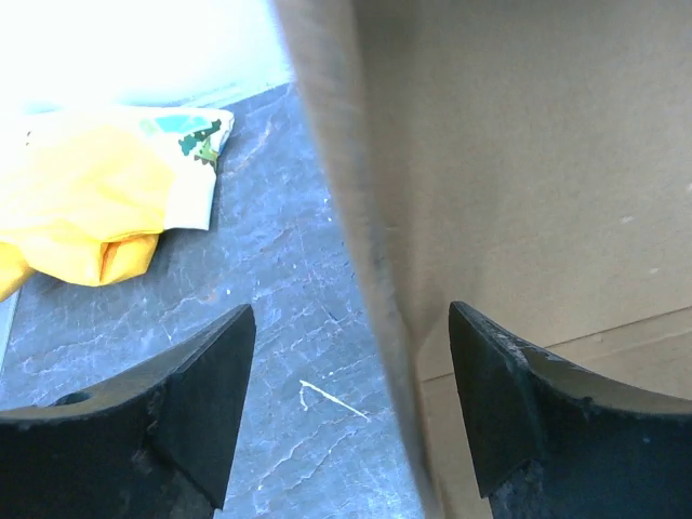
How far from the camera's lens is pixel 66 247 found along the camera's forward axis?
38.5 cm

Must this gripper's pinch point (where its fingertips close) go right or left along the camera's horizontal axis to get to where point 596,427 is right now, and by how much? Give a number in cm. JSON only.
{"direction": "right", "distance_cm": 3.6}

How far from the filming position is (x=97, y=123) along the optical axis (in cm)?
47.2

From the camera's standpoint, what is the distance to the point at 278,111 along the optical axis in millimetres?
510

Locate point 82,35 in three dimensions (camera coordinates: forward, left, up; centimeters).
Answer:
(45.3, 29.3, 24.3)

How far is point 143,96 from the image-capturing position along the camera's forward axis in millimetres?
528

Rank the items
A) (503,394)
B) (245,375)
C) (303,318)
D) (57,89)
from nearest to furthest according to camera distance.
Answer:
(503,394)
(245,375)
(303,318)
(57,89)

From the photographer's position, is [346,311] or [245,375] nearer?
[245,375]

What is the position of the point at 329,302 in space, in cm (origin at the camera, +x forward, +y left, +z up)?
(38.2, 2.1, -3.9)

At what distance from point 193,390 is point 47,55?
0.55 metres

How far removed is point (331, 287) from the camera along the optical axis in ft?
1.27

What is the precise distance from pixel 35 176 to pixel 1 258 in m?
0.09

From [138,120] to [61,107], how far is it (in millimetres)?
145

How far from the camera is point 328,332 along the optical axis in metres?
0.37

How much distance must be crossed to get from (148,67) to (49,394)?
1.241 feet

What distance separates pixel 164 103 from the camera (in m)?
0.54

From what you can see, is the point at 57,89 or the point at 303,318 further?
the point at 57,89

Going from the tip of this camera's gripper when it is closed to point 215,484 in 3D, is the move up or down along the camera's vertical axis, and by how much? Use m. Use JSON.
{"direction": "down", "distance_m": 0.039}

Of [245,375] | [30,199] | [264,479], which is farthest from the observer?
[30,199]

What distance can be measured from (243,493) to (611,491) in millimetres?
335

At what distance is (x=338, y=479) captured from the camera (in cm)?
31.6

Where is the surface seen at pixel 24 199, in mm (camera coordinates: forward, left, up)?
(410, 322, 58)

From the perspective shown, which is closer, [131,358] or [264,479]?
[264,479]

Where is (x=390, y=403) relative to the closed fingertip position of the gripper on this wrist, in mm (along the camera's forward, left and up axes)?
(179, -32, -94)

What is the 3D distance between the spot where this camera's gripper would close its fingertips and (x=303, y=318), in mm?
239

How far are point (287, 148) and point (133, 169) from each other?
0.16m

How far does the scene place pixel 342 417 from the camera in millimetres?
335
